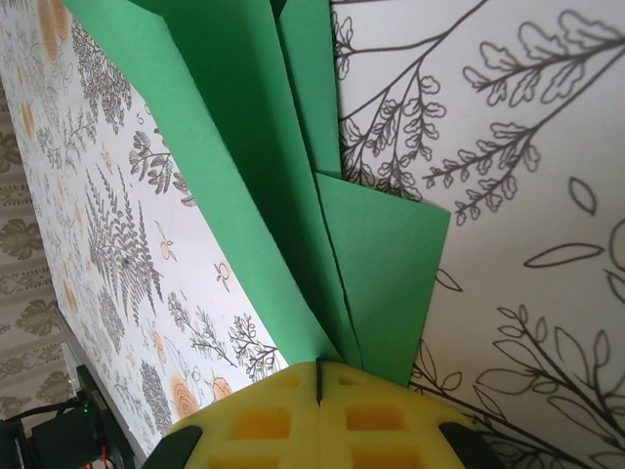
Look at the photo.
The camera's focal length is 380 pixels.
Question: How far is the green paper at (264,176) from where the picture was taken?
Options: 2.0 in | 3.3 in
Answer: 3.3 in

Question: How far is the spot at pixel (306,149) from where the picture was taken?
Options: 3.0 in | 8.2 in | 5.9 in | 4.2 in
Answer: 3.0 in

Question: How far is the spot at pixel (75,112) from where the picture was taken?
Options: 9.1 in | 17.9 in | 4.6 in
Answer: 9.1 in

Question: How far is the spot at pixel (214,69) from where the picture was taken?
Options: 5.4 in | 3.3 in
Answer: 3.3 in

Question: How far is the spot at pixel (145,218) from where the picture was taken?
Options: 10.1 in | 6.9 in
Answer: 6.9 in

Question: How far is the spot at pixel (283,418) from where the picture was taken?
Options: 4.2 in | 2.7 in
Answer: 2.7 in

